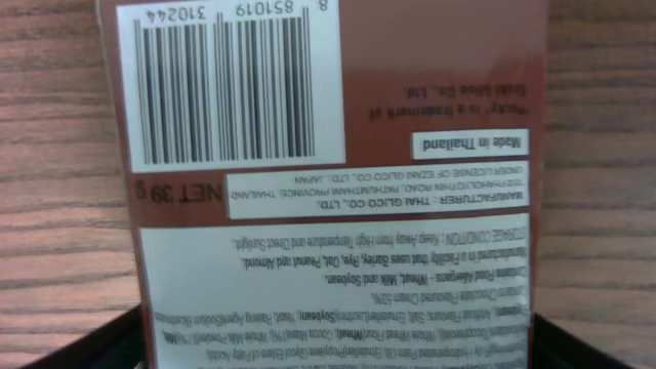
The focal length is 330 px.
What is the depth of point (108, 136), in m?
0.089
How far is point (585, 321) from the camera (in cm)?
11.2
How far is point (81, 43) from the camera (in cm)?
8.0
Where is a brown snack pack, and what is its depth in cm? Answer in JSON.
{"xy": [331, 119], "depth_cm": 5.7}
